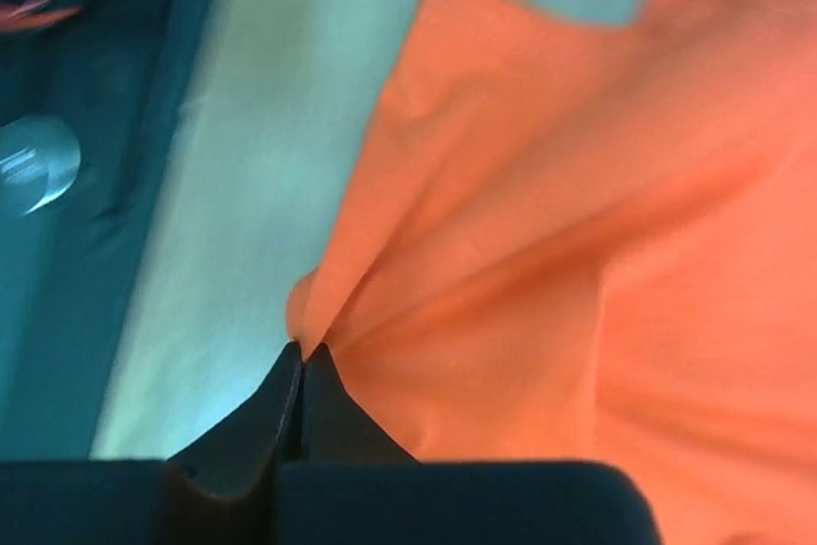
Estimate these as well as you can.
side-to-side offset of the cloth at <567, 267> from fingertips
a) left 2.9 in b) right 2.9 in

b

How far forward is the cloth at <567, 267>, measured from the fingertips along where the gripper points?
a) 2.6 in b) 1.2 in

b

